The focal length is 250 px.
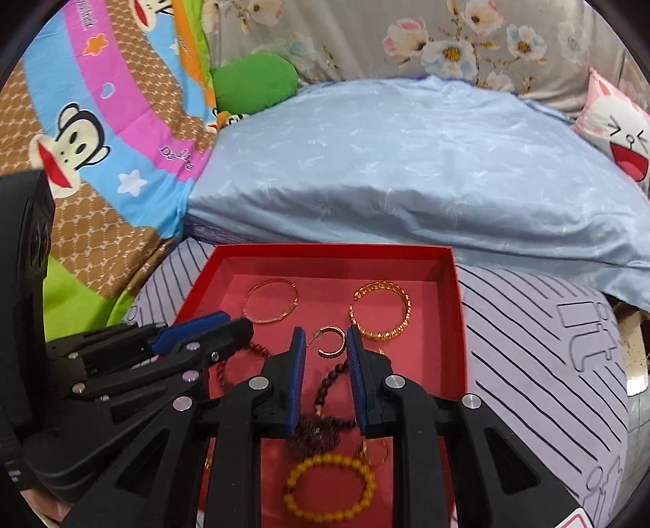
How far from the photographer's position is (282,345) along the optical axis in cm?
22.3

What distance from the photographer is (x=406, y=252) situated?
0.214 m

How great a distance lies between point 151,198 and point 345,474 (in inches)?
20.35

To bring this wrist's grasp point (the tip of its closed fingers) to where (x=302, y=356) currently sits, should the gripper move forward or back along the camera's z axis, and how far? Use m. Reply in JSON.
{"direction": "back", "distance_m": 0.029}

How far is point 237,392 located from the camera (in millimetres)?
72

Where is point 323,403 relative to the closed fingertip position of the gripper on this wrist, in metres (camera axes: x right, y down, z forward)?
(-0.003, 0.066, 0.050)

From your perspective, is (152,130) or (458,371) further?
(152,130)

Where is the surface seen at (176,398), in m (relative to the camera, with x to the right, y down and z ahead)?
(-0.050, 0.041, 0.065)

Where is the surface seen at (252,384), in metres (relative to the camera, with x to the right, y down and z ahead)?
(-0.025, 0.037, 0.077)

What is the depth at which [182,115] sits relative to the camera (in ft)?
1.612

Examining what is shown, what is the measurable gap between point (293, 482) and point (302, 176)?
0.360 meters

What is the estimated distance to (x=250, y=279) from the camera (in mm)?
280

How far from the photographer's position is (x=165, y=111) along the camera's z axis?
1.408ft

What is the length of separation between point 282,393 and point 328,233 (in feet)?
1.018

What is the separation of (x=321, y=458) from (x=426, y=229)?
289 millimetres

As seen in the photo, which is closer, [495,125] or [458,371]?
[458,371]

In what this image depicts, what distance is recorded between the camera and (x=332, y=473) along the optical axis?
0.142 m

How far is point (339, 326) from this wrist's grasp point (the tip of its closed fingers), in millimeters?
97

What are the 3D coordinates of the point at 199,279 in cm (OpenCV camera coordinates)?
(-12.9, 0.6, 23.3)

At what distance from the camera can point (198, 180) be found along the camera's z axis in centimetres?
42.7

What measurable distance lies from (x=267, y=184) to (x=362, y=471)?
364 mm

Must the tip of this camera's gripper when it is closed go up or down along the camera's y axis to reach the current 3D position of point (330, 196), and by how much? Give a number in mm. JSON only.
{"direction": "up", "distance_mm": 138}

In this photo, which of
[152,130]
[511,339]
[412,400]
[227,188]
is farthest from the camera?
[152,130]

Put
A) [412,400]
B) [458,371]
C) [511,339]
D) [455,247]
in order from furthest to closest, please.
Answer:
[455,247] → [511,339] → [458,371] → [412,400]

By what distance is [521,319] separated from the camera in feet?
0.610

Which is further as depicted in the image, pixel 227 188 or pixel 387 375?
pixel 227 188

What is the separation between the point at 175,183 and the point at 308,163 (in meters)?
0.277
